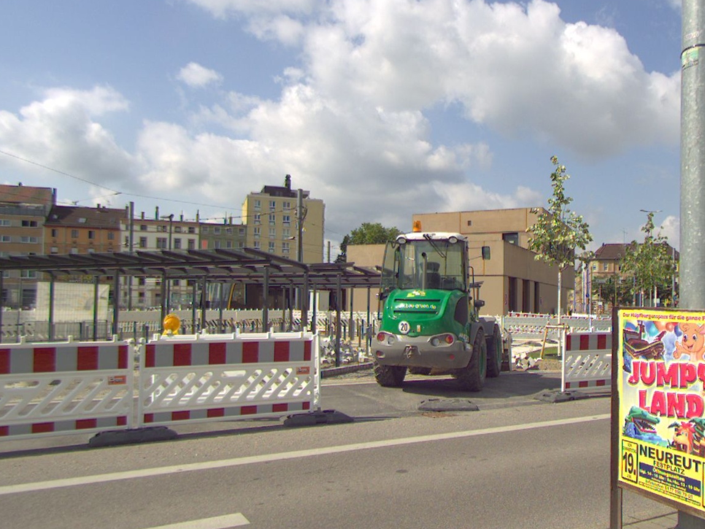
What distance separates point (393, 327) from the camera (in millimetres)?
9874

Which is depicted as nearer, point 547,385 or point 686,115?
point 686,115

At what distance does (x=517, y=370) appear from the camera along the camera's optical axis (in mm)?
12376

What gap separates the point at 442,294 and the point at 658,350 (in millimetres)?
7143

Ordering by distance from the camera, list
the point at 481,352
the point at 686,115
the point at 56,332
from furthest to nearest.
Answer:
the point at 56,332, the point at 481,352, the point at 686,115

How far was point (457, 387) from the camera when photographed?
10.1 metres

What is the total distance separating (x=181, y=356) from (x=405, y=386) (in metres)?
4.34

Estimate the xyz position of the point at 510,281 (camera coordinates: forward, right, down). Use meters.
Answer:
(32.44, 8.67, 0.89)

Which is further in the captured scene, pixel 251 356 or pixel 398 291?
pixel 398 291

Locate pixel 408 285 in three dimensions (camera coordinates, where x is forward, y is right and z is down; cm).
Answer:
(1013, 96, 35)

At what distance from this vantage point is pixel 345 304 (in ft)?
112

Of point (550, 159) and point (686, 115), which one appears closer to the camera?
point (686, 115)

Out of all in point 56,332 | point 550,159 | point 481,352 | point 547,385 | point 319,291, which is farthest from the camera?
point 319,291

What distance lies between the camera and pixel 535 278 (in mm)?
37234

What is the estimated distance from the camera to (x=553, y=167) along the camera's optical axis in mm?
18410

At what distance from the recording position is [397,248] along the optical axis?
1097 cm

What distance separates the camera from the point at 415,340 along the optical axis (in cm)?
961

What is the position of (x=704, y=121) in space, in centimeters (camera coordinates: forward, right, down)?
(279, 169, -66)

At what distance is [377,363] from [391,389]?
505mm

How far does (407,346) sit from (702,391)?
5.06 metres

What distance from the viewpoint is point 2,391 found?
36.1ft

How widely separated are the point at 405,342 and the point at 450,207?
3219cm

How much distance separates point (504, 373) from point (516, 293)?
865 inches
